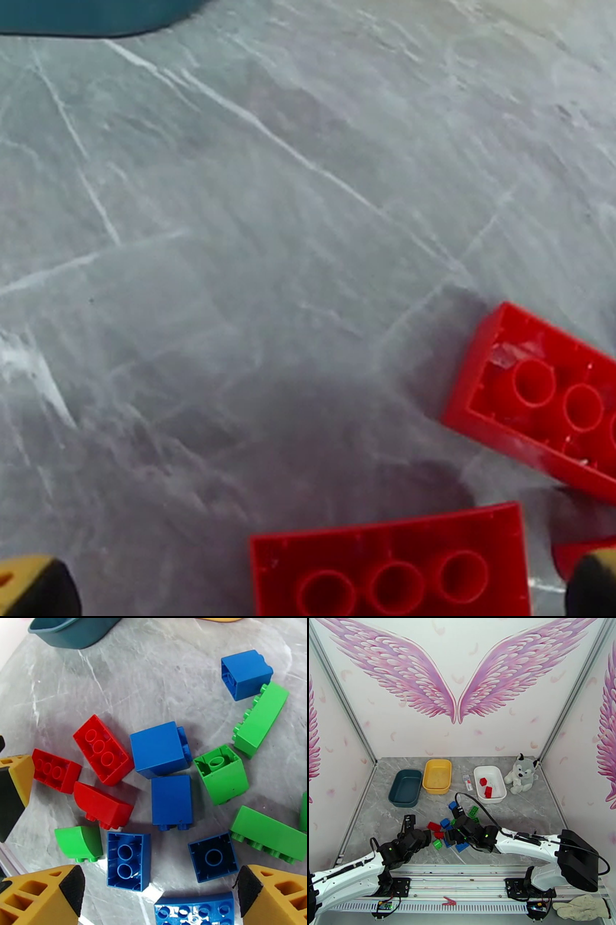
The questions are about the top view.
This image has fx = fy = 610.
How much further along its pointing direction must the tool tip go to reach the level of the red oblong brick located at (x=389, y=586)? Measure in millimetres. 24
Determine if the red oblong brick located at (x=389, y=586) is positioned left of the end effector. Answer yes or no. no
